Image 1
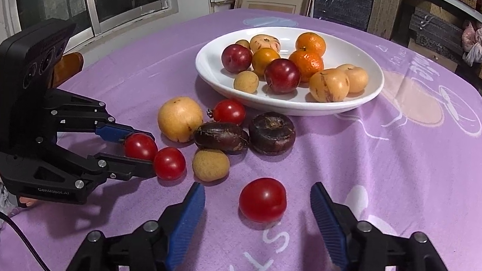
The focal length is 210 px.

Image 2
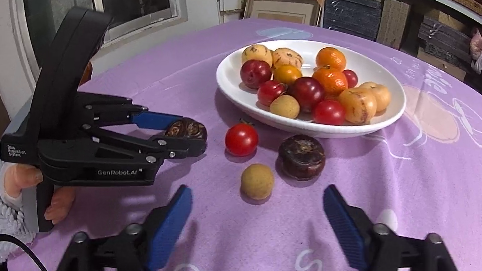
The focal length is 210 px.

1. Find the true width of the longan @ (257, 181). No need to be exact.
1 in.
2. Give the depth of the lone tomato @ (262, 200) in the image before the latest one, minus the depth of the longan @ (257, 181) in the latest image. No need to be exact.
-1 in.
